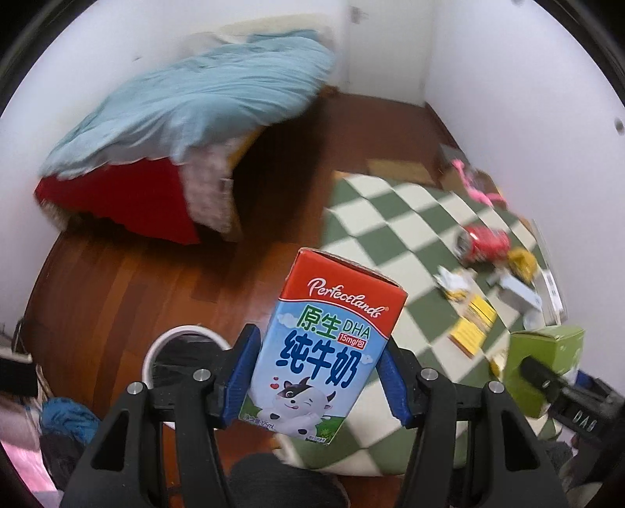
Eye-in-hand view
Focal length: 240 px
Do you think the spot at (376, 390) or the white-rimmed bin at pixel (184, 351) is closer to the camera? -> the spot at (376, 390)
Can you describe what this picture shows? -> A gripper holds a small milk carton in a bedroom with a wooden floor, a bed with a light blue cover, and a table with a green and white checked cloth holding various small items.
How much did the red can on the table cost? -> The photo doesn't show the can's price, so I can't tell.
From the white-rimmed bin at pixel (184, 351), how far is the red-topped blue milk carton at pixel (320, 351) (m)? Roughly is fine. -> 0.60 metres
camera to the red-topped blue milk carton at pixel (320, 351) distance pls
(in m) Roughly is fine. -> 0.09 metres
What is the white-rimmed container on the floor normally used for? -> Holding rubbish
